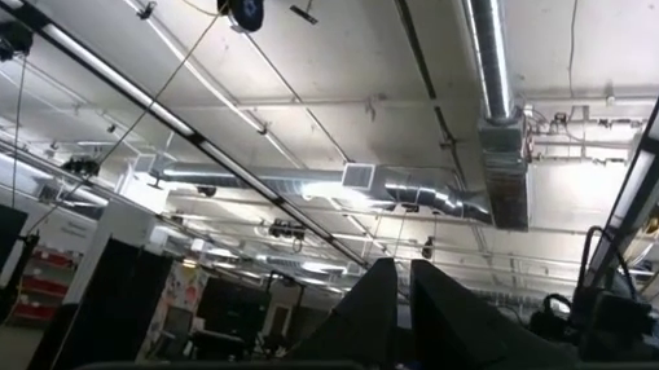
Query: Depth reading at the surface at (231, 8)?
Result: 2.21 m
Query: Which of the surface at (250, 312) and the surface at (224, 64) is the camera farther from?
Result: the surface at (250, 312)
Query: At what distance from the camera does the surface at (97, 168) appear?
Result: 4.86 m
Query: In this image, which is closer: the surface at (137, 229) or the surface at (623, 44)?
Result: the surface at (623, 44)
